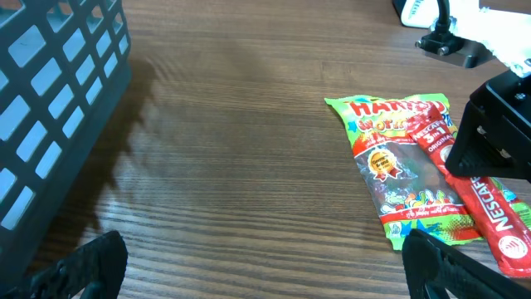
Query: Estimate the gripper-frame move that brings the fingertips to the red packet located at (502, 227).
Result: 17.8 cm right; 6.8 cm down; 8.4 cm forward
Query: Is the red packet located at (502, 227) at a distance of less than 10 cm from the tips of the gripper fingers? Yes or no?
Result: no
